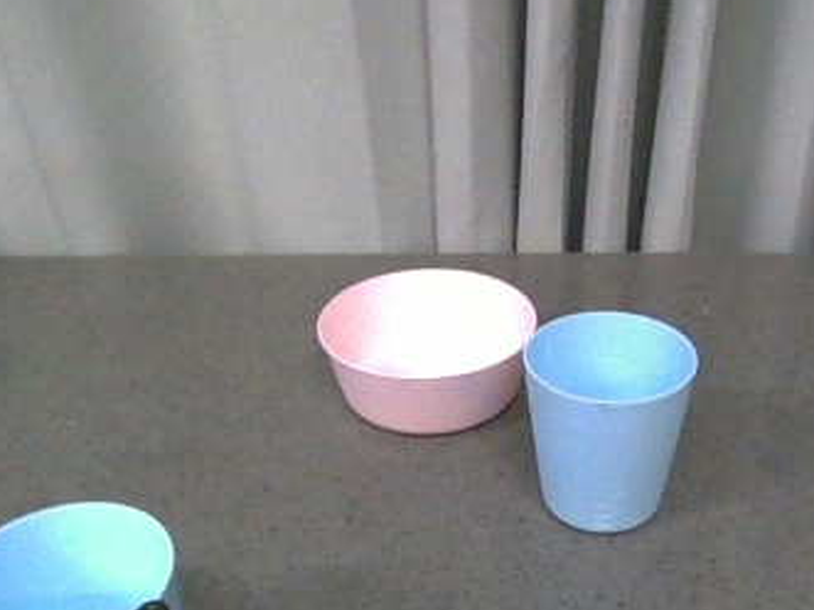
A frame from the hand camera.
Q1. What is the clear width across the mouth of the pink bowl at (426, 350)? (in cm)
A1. about 11.5 cm

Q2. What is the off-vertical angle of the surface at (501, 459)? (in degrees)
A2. about 90 degrees

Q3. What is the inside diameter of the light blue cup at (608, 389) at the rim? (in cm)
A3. about 7.1 cm

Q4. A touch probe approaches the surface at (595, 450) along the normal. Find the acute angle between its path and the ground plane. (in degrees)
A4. about 8 degrees

